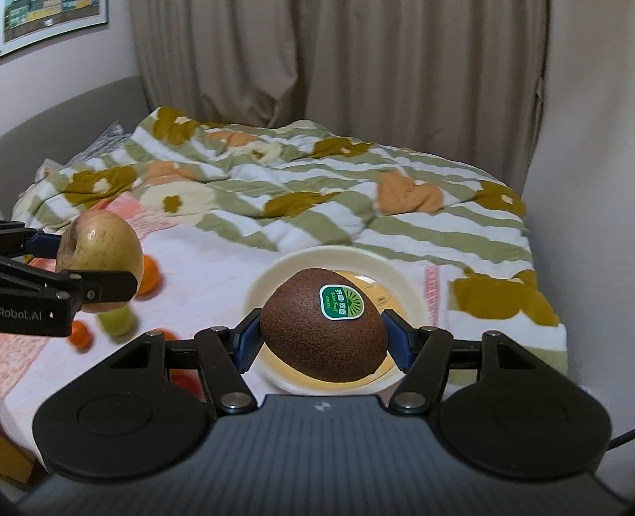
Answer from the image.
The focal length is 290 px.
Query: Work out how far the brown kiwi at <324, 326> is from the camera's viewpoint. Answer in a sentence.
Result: It's 11.3 cm away.
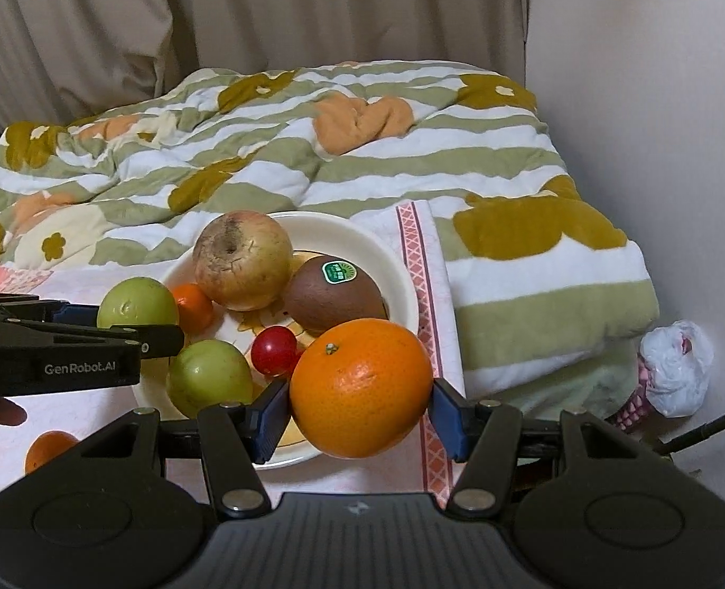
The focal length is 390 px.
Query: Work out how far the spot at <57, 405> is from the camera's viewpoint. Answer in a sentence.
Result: It's 25.7 cm away.
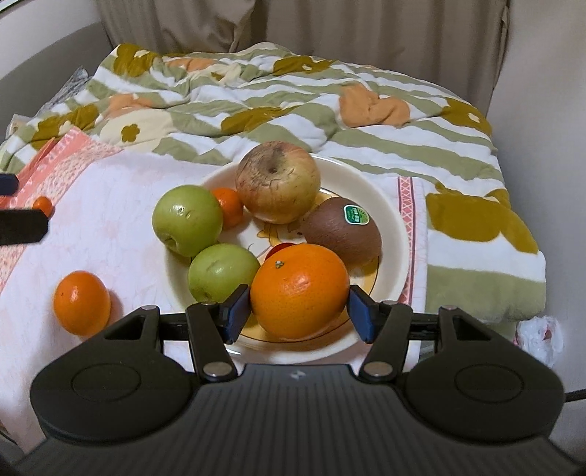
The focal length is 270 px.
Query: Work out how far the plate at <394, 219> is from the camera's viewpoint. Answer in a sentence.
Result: It's 22.2 cm away.
